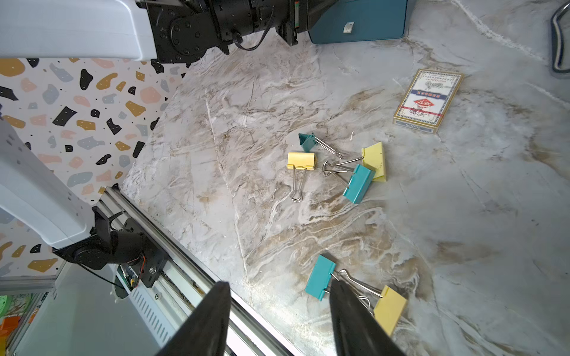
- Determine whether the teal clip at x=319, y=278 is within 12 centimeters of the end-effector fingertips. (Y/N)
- N.
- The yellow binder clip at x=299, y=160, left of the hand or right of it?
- Right.
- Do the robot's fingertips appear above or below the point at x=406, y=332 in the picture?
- Above.
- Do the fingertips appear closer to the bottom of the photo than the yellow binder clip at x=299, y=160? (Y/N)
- Y.
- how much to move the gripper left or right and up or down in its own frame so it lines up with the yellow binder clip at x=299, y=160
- Right 3.0 centimeters; down 4.4 centimeters.
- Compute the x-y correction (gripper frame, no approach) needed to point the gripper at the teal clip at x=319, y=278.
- Right 5.2 centimeters; down 15.2 centimeters.
